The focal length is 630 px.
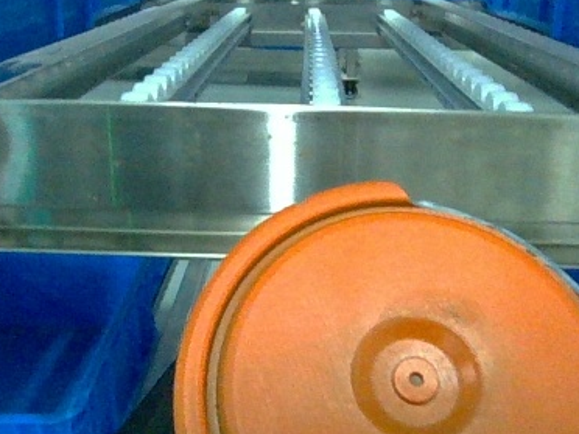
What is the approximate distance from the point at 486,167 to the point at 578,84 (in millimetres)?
238

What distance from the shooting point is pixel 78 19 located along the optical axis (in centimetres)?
75.4

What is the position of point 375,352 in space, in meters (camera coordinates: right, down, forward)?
(0.009, 0.014, 0.065)

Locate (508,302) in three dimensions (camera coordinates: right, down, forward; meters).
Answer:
(0.023, 0.009, 0.066)

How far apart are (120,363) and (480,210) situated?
2.071 ft

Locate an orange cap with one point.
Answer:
(416, 381)

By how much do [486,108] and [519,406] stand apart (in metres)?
0.501

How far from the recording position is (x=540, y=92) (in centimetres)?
65.6

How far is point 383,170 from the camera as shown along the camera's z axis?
14.36 inches

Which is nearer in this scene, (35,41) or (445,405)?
(445,405)

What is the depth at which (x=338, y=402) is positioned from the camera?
64 millimetres

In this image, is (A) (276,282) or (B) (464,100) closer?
(A) (276,282)

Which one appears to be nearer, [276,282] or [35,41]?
[276,282]

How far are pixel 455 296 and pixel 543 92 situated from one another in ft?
2.073

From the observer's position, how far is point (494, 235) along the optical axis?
0.073 metres

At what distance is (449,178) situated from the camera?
0.367 m

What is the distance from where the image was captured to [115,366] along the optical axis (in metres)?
0.843

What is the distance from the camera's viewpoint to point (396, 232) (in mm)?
67
